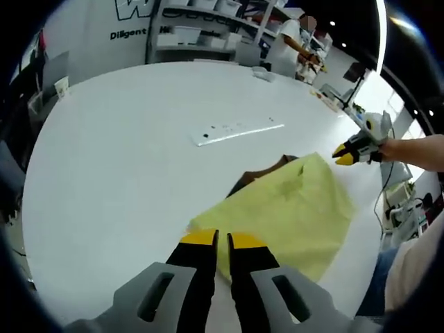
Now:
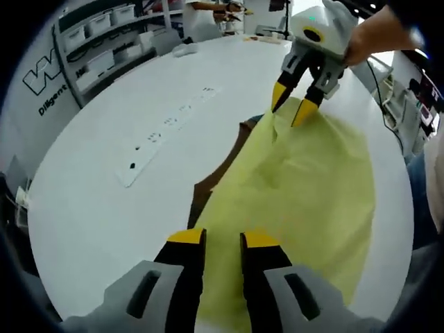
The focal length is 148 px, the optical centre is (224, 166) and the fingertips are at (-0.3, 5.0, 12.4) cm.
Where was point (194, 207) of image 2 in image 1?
[240, 183]
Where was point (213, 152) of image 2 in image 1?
[262, 160]
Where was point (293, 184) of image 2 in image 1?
[298, 204]
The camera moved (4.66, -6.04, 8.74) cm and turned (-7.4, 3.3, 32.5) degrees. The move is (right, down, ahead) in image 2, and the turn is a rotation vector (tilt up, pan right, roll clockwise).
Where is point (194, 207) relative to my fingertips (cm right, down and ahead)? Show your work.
Same point in image 1: (240, 183)
Lens distortion: small
Without the rotation = (240, 183) rotated by (7.4, -3.3, -32.5) degrees = (233, 156)
Disparity in y = 156 - 207 = -51 px
Pixels from centre = 156 - 166 = -10 px
Depth = (focal length * move down - pixels from centre * move ahead) / disparity = (148 * (-6.04) - (-10) * 8.74) / (-51) = (-893.92 - (-87.4)) / (-51) = -806.52 / (-51) = 15.8 cm
Right of the camera: about -3.4 cm
Down from the camera: about 4.6 cm
From the fingertips = (right, down, depth) - fingertips = (-3.4, 4.6, 15.8) - (-0.3, 5.0, 12.4) = (-3.1, -0.4, 3.4) cm
Would closing now pinch that exact spot? no
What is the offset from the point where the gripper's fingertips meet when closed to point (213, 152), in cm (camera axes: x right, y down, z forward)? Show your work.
Same point in image 1: (262, 160)
Lens distortion: small
Without the rotation = (262, 160) rotated by (7.4, -3.3, -32.5) degrees = (240, 124)
Disparity in y = 124 - 152 = -28 px
Pixels from centre = 124 - 166 = -42 px
Depth = (focal length * move down - pixels from centre * move ahead) / disparity = (148 * (-6.04) - (-42) * 8.74) / (-28) = (-893.92 - (-367.08)) / (-28) = -526.84 / (-28) = 18.8 cm
Right of the camera = (x - centre x) * depth / focal length = (213 - 224) * 18.8 / 148 = -1.4 cm
Down from the camera = (y - centre y) * depth / focal length = (152 - 166) * 18.8 / 148 = -1.8 cm
From the fingertips = (right, down, depth) - fingertips = (-1.4, -1.8, 18.8) - (-0.3, 5.0, 12.4) = (-1.1, -6.8, 6.4) cm
Would closing now pinch that exact spot? no
